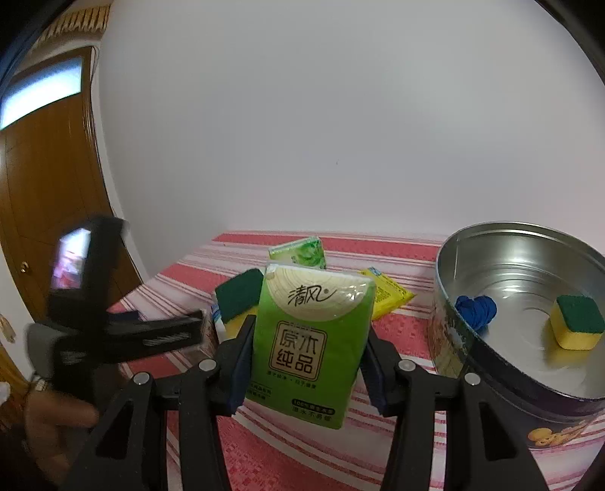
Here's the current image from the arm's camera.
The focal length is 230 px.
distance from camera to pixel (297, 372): 9 cm
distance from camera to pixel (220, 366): 8 cm
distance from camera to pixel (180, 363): 24 cm
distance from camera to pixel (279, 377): 9 cm
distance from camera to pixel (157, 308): 36 cm
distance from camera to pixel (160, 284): 45 cm
